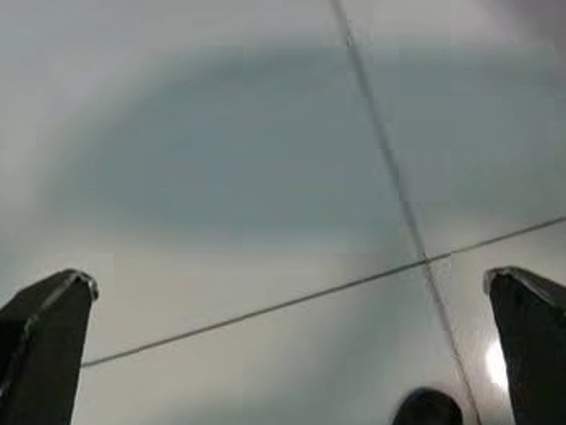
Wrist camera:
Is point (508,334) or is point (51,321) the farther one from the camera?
Point (508,334).

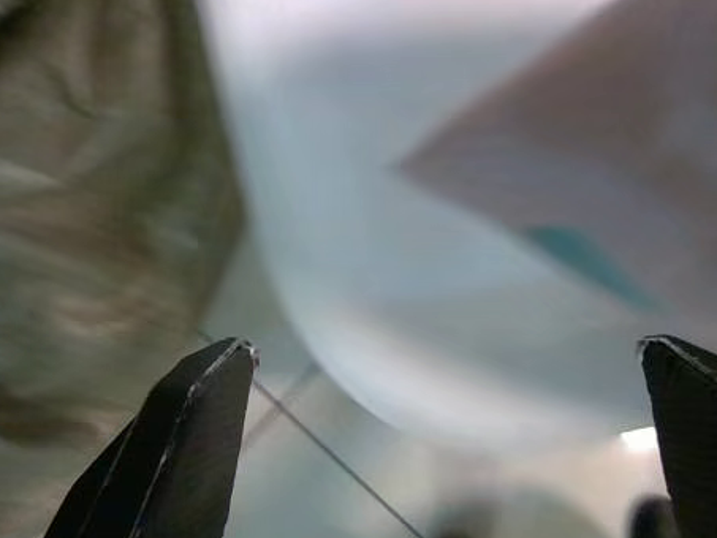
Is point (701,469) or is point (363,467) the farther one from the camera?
Point (363,467).

